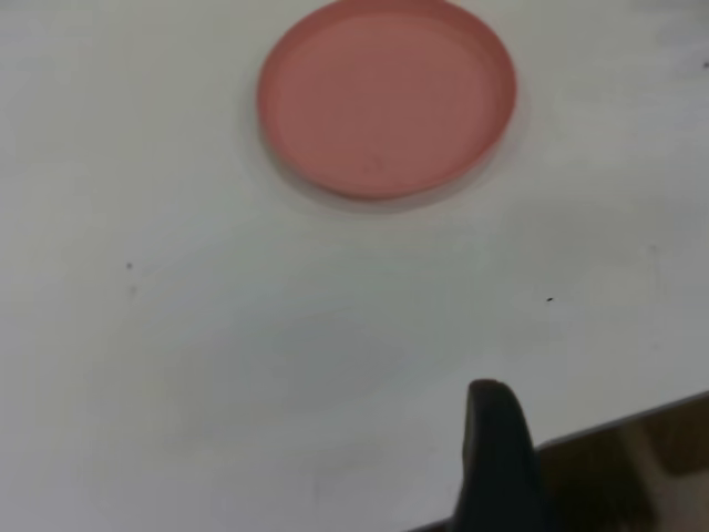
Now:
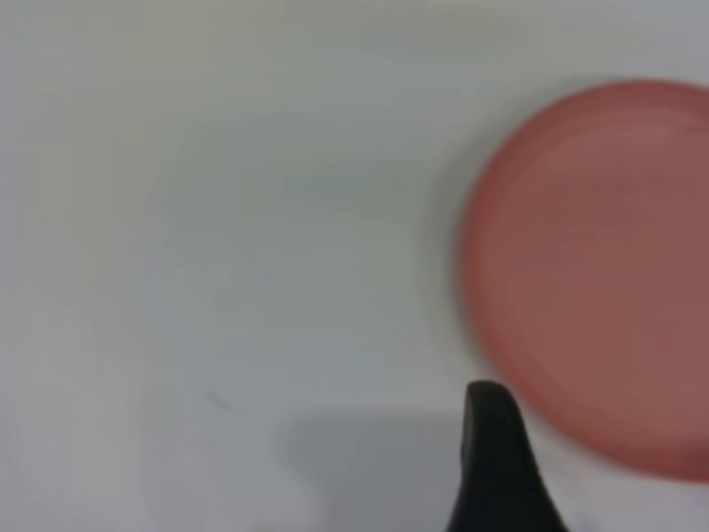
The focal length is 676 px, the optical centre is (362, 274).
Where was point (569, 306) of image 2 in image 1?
[343, 135]
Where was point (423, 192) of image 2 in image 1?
[232, 103]
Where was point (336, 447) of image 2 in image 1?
[221, 260]
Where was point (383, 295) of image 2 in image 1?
[225, 167]
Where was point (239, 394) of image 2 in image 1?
[145, 252]
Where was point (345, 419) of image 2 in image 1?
[222, 243]
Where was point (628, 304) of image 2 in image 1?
[376, 123]
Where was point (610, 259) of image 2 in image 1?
[358, 104]
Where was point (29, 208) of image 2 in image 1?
out of view
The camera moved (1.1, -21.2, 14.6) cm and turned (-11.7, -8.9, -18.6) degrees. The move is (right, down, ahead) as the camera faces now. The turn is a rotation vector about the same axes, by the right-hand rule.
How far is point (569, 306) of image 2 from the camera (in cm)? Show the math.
Same point in image 1: (343, 135)
Lens distortion: small
Without the rotation = (343, 135) rotated by (11.7, 8.9, 18.6) degrees = (522, 1)
Parallax in y = 1 − 306 = -305 px
Pixels from centre = 1 − 274 = -273 px
Depth = (focal length × move down − pixels from centre × move ahead) / parallax = (676 × (-21.2) − (-273) × 14.6) / (-305) = (-14331.2 − (-3985.8)) / (-305) = -10345.4 / (-305) = 33.9 cm
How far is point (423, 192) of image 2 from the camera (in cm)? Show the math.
Same point in image 1: (232, 103)
Lens distortion: small
Without the rotation = (232, 103) rotated by (11.7, 8.9, 18.6) degrees = (419, -68)
Parallax in y = -68 − 192 = -260 px
Pixels from centre = -68 − 274 = -342 px
Depth = (focal length × move down − pixels from centre × move ahead) / parallax = (676 × (-21.2) − (-342) × 14.6) / (-260) = (-14331.2 − (-4993.2)) / (-260) = -9338 / (-260) = 35.9 cm
